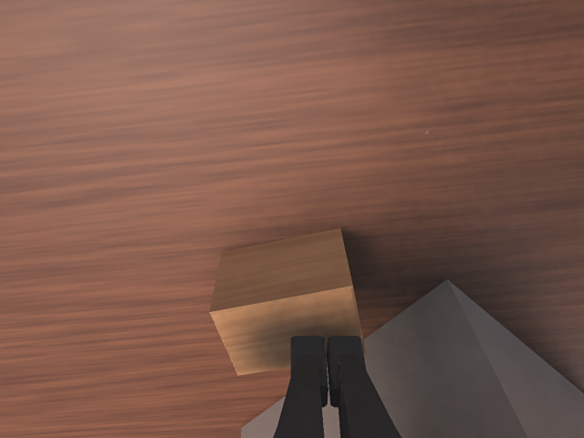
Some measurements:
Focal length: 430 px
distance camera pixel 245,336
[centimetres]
13.2cm
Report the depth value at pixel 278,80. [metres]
0.122m
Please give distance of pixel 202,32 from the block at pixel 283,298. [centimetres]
7.7cm
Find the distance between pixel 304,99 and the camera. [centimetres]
12.5cm
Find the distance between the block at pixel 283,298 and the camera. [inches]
4.9in
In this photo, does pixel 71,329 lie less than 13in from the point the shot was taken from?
yes
